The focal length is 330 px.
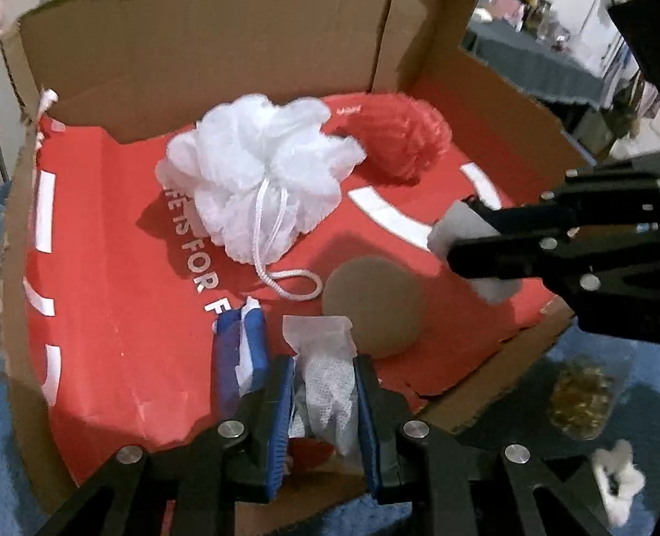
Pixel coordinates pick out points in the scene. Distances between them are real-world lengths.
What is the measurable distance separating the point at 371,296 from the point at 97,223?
0.506 ft

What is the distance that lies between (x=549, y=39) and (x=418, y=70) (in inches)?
47.27

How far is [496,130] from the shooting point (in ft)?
0.853

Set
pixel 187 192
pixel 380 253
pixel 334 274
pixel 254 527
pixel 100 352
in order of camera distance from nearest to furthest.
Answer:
1. pixel 254 527
2. pixel 100 352
3. pixel 187 192
4. pixel 334 274
5. pixel 380 253

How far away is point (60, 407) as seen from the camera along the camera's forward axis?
90mm

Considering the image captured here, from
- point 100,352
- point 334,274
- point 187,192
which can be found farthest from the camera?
point 334,274

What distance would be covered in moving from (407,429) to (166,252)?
15.4 centimetres

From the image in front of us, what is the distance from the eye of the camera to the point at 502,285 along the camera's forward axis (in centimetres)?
13.5

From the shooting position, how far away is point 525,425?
0.495 ft

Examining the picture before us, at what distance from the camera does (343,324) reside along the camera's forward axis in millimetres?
133

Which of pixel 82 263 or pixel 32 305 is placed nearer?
pixel 32 305

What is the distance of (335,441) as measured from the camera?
0.307 ft

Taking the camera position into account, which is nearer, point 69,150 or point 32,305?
point 32,305

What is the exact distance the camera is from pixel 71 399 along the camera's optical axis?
0.099 meters

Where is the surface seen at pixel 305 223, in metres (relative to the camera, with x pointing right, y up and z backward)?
(-0.012, 0.022, -0.161)

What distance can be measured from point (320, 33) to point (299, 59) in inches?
1.13

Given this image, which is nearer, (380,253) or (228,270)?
(228,270)

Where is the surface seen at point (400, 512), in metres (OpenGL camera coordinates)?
(0.033, -0.111, -0.121)

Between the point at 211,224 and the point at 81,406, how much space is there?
99 millimetres

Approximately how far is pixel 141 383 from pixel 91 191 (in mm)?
119

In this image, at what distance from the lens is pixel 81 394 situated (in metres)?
0.103

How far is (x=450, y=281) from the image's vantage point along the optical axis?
0.190 metres

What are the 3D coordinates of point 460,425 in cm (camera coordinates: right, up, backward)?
(4.9, -5.8, -10.8)
